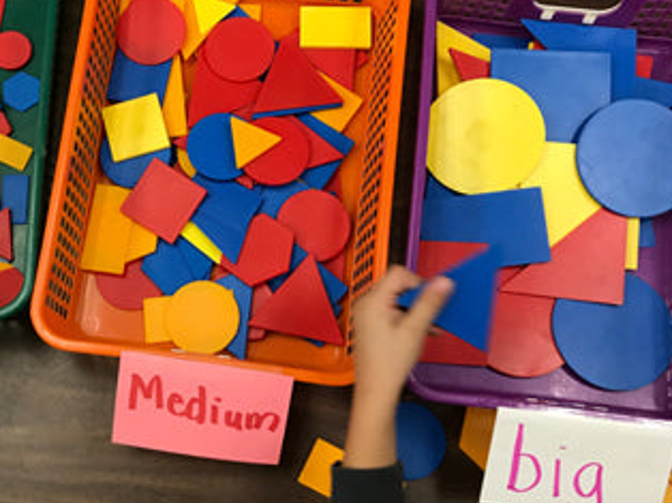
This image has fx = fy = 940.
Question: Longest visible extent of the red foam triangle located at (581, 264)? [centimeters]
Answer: 8.5

